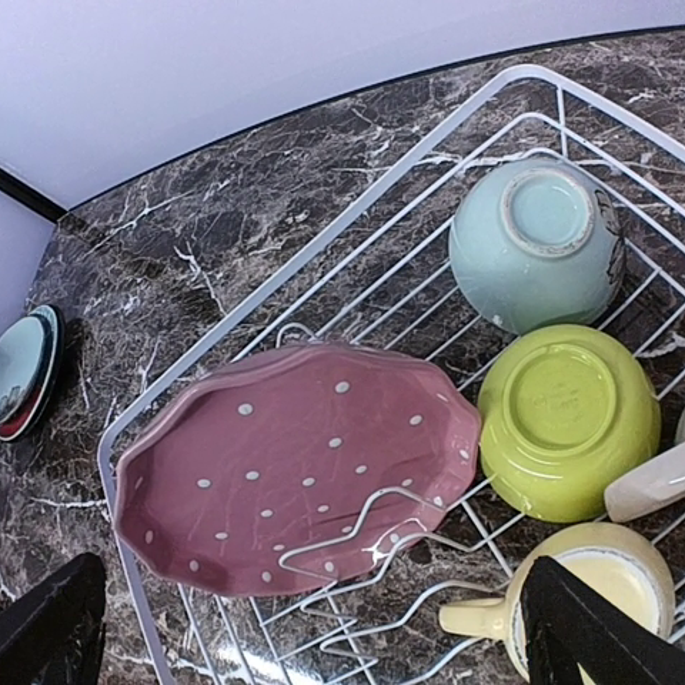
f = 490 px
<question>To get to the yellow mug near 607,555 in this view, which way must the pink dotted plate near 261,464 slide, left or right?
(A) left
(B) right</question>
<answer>(B) right</answer>
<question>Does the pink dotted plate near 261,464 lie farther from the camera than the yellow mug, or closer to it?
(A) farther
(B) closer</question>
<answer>(A) farther</answer>
